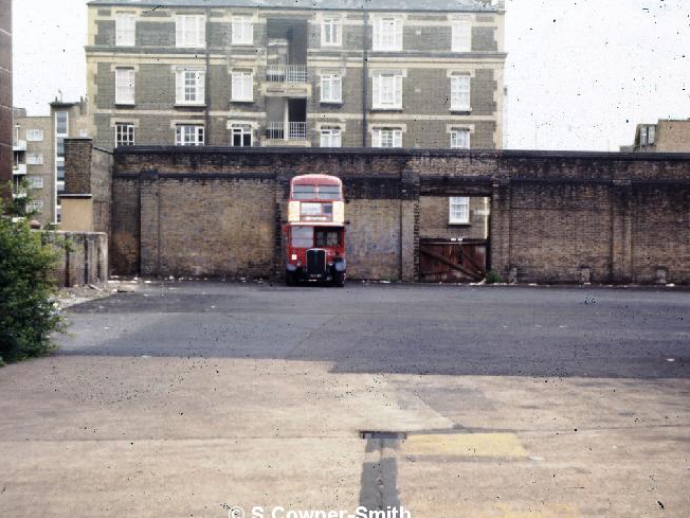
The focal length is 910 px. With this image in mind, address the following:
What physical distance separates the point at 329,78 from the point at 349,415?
44890 millimetres

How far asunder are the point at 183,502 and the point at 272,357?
7409 millimetres

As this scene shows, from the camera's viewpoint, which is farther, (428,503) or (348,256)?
(348,256)

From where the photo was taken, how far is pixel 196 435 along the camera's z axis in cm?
776

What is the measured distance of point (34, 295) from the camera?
13050mm

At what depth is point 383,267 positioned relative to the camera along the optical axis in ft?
123

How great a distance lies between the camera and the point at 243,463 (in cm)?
680

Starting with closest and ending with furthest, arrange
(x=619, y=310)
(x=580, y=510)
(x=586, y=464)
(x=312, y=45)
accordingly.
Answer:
(x=580, y=510), (x=586, y=464), (x=619, y=310), (x=312, y=45)

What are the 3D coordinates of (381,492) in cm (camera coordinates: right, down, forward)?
(25, 157, 614)

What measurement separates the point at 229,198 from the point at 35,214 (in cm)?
2498

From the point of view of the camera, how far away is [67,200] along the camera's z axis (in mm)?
34284

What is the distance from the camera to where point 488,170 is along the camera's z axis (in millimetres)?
37565

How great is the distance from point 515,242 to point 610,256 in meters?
3.94

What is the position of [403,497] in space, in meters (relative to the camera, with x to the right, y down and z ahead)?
(0.39, 1.57, 6.01)

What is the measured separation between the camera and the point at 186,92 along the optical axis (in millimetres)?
52023

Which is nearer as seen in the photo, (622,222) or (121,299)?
(121,299)

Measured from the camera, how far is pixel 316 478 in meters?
6.43

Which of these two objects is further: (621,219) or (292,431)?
(621,219)

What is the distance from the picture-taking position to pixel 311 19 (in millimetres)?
52045

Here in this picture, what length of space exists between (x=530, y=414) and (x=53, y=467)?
468cm

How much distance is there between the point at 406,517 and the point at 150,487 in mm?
1761

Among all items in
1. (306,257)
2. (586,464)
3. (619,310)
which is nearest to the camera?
(586,464)

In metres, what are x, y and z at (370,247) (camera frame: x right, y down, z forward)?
(1.07, -0.48, 37.51)
